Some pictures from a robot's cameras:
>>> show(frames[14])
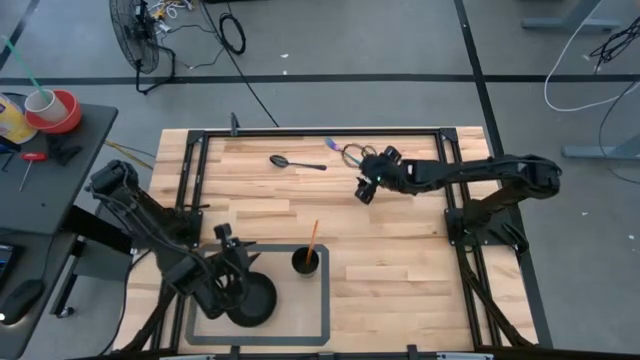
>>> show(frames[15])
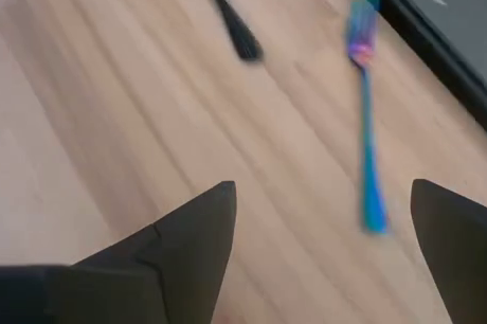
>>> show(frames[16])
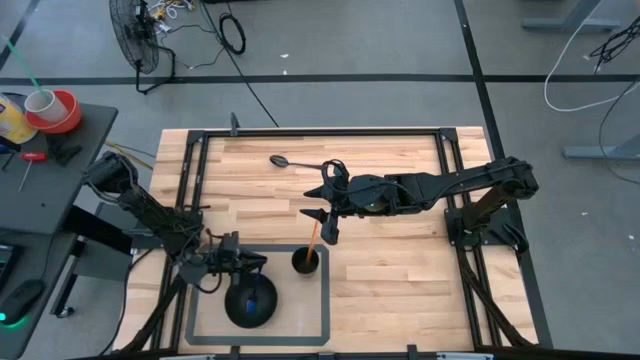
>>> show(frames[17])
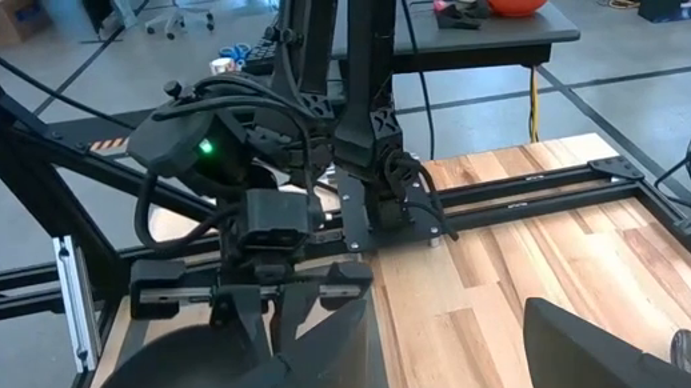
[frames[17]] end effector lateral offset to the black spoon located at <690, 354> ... 26.0 centimetres to the right
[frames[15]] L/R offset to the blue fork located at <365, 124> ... 4.5 centimetres to the right
